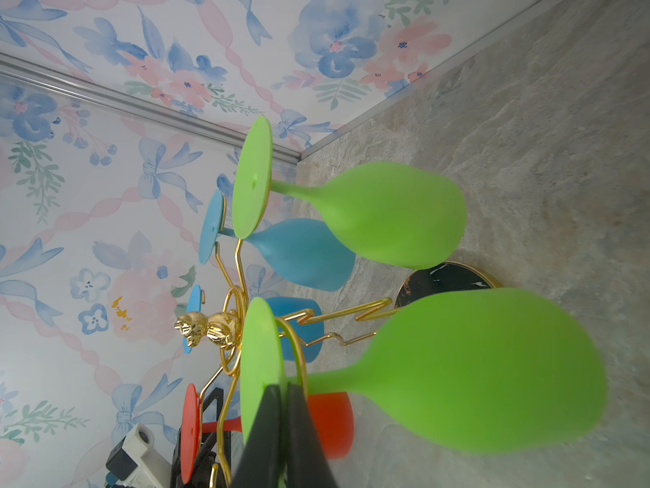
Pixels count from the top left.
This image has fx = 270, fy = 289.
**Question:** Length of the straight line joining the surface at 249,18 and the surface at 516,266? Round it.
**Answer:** about 47 centimeters

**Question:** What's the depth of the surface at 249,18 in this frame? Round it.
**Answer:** about 40 centimeters

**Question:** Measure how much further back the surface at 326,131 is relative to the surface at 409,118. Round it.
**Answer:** about 21 centimeters

